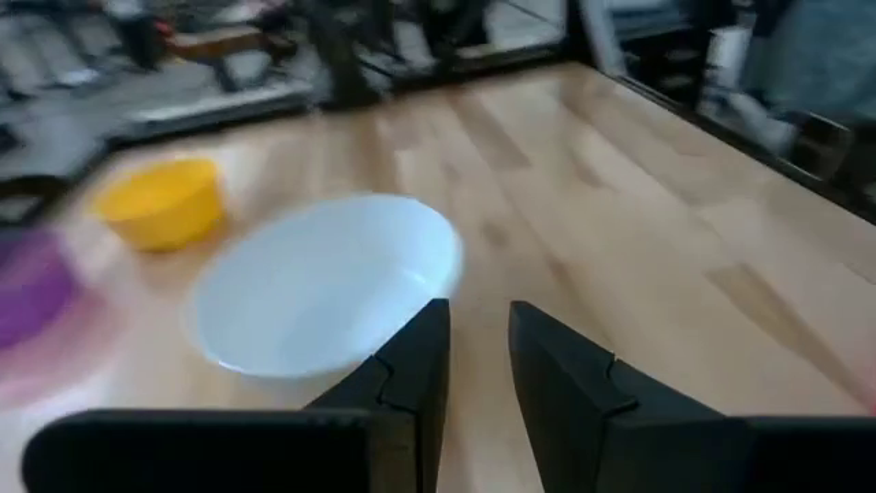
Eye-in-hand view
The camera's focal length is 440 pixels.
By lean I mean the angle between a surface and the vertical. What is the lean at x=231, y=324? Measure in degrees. 19 degrees
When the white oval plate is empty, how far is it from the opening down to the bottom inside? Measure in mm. 57 mm
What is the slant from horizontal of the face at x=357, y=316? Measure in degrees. 4 degrees
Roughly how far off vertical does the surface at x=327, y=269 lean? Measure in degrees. 24 degrees
